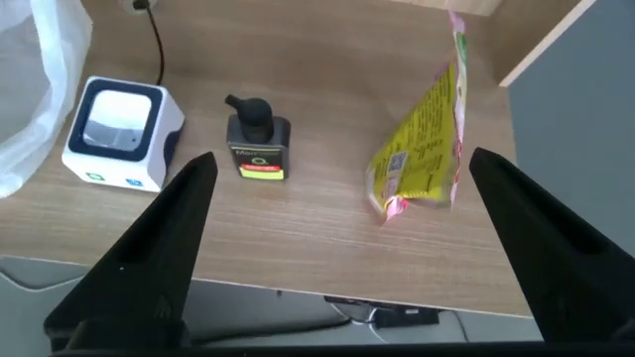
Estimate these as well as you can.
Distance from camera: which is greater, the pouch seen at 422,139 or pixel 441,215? pixel 441,215
